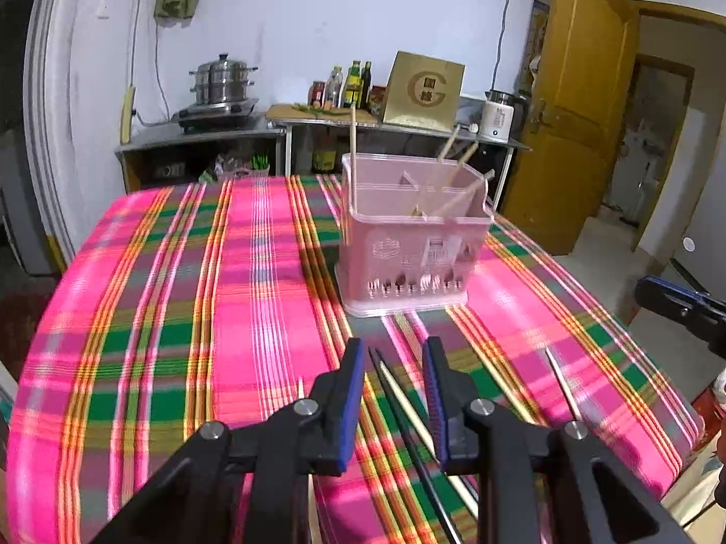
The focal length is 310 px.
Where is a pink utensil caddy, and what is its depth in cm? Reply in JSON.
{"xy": [417, 252], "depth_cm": 30.0}
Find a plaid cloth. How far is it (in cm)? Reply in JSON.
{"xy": [192, 298], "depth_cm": 29.5}
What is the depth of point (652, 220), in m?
2.229
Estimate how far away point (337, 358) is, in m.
0.272
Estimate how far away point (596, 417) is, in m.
0.241
